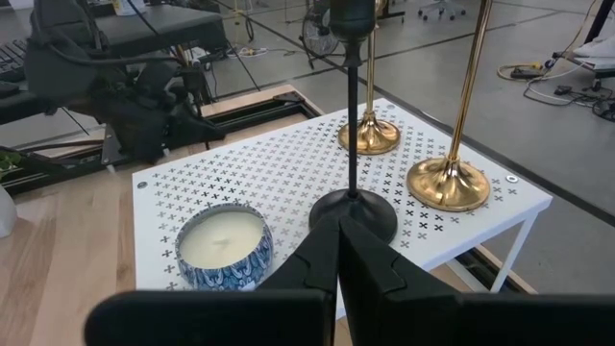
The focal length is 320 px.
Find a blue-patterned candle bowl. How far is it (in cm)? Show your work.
Pixel: (240, 275)
Edge pixels: (175, 249), (272, 244)
Span in the image = √((272 − 175)² + (249 − 244)²) = 97 px
Real span ≈ 6.0 cm
Distance from the camera = focal length × real span / span in the image = 320 × 6.0 / 97 = 19.8 cm
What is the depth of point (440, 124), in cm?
219.1
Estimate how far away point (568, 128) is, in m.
2.053
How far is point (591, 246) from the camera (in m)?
1.354
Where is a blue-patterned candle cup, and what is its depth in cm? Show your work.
Pixel: (214, 234)
Edge pixels: (175, 249), (272, 244)
Span in the image = √((272 − 175)² + (249 − 244)²) = 97 px
Real span ≈ 6.0 cm
Distance from the camera = focal length × real span / span in the image = 320 × 6.0 / 97 = 19.8 cm
